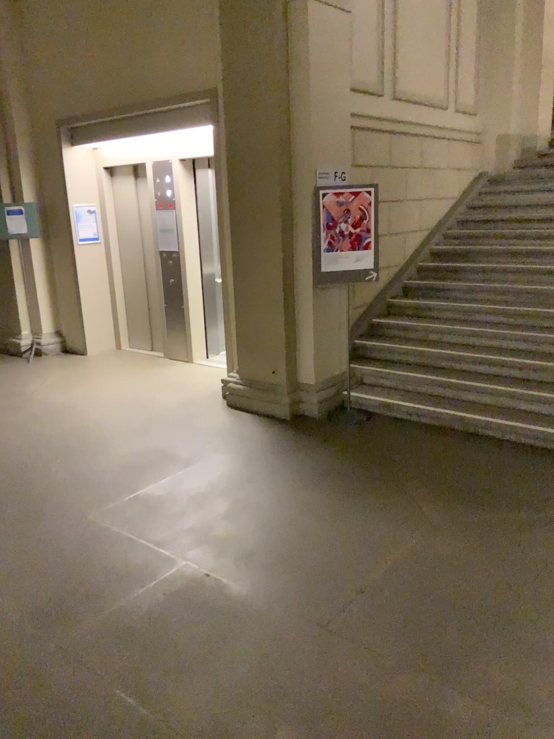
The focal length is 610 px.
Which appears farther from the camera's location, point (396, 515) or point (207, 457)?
point (207, 457)

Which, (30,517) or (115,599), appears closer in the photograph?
(115,599)

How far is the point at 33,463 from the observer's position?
4.26 metres

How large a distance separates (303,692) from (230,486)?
174 cm

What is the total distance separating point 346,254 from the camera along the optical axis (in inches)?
183

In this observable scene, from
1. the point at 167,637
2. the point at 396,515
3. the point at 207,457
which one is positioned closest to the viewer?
the point at 167,637

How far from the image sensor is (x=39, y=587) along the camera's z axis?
9.43 feet

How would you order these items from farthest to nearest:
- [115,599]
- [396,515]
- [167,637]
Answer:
[396,515]
[115,599]
[167,637]

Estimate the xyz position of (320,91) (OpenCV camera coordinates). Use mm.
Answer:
(332, -2102, 4627)

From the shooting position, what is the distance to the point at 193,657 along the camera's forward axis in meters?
2.40

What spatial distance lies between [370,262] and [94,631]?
327 centimetres

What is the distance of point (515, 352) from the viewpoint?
16.1 feet

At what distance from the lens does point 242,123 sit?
15.6 ft

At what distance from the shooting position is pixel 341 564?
2.96 m

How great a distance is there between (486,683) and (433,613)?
40cm

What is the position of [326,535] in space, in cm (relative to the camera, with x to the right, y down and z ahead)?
(26, 87, 323)

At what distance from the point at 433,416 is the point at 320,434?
892 mm

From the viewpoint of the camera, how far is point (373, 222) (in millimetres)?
4734

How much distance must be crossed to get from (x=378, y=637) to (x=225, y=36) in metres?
4.30

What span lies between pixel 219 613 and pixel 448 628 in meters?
0.95

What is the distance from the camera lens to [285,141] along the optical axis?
15.1ft

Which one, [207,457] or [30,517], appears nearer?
[30,517]

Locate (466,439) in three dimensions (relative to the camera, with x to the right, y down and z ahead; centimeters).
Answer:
(135, 50, 440)
